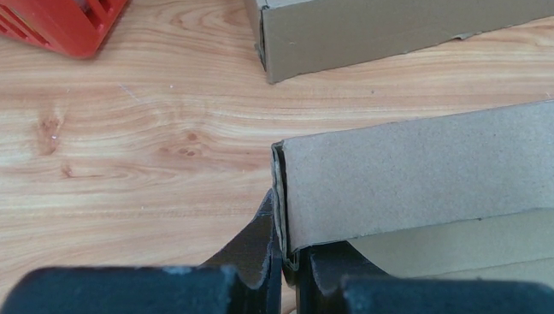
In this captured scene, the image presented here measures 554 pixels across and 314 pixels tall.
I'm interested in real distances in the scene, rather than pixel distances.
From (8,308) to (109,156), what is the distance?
21.7 centimetres

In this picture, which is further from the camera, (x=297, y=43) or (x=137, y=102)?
(x=137, y=102)

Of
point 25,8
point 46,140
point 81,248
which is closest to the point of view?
point 25,8

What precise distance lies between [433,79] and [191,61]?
0.551 ft

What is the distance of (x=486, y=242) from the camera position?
0.20 m

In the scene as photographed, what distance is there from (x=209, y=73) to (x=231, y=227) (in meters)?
0.11

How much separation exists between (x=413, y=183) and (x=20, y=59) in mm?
281

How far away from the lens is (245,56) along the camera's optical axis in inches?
10.16

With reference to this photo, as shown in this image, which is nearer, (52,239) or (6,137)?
(52,239)

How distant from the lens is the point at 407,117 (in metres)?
0.24

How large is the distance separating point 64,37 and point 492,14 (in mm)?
275

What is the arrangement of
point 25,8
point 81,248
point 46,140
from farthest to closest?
1. point 46,140
2. point 81,248
3. point 25,8

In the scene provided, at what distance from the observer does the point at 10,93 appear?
25.1 cm

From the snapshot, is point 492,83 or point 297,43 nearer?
point 297,43

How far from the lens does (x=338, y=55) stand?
0.795ft

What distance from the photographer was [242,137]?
0.24 m

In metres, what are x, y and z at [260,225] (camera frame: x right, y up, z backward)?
(-0.005, -0.020, -0.107)

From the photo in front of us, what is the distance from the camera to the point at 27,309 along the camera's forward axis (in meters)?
0.03

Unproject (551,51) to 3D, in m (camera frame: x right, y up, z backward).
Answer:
(0.200, 0.077, -0.257)

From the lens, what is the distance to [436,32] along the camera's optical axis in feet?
0.81

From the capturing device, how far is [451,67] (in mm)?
253

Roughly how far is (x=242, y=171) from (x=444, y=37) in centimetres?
17.0

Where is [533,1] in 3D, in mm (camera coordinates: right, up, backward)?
(178, 108, -245)
